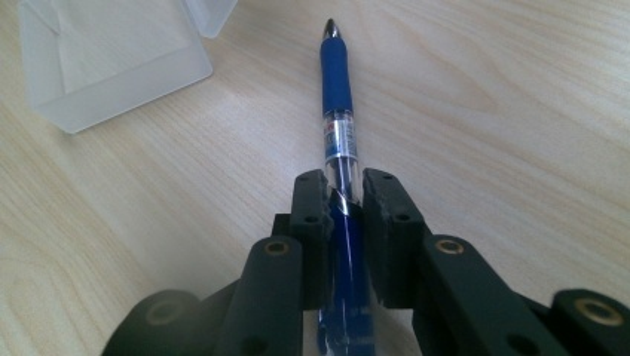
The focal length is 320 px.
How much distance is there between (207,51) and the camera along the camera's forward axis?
159mm

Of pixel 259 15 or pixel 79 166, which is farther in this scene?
pixel 259 15

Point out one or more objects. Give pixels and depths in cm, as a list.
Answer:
- blue pen [338, 95]: 11.6 cm

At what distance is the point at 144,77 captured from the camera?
145 millimetres

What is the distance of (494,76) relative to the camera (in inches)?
5.49

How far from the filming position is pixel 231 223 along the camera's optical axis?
121 mm

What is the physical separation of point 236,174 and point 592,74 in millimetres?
154

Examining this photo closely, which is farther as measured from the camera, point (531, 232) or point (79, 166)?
point (79, 166)

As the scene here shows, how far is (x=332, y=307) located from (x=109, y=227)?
0.094 meters

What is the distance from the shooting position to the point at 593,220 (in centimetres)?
11.1

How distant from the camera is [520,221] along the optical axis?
0.370ft

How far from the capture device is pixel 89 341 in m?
0.107

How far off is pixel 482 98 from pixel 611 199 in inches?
2.28

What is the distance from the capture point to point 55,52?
0.167 meters

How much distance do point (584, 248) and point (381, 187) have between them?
79 mm

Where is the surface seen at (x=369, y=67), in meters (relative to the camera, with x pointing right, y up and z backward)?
(0.025, 0.050, -0.147)

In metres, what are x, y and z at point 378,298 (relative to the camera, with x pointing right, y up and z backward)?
(0.016, -0.031, -0.081)

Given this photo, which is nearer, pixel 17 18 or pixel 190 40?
pixel 190 40
